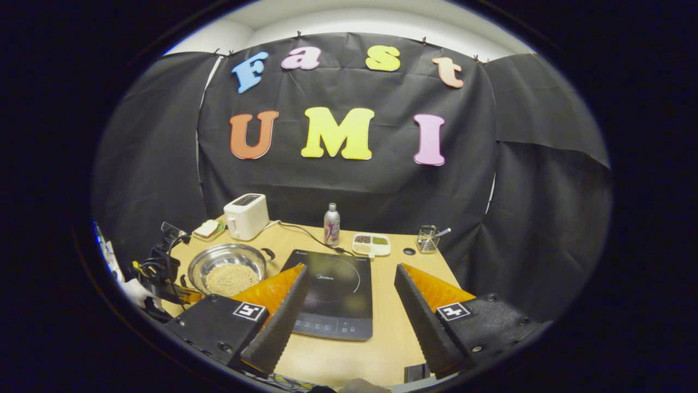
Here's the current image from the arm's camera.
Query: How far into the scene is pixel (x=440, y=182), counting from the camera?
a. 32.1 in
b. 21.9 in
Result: a. 32.1 in
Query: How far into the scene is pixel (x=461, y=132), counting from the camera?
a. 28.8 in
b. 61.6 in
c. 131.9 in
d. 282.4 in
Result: a. 28.8 in
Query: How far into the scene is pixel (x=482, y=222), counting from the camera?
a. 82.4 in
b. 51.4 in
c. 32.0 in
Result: c. 32.0 in
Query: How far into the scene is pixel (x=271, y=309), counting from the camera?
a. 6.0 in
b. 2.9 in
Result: b. 2.9 in
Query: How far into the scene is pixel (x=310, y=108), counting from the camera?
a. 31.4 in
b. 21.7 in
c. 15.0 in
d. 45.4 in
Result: a. 31.4 in
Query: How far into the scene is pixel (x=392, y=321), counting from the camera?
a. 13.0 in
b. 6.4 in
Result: a. 13.0 in
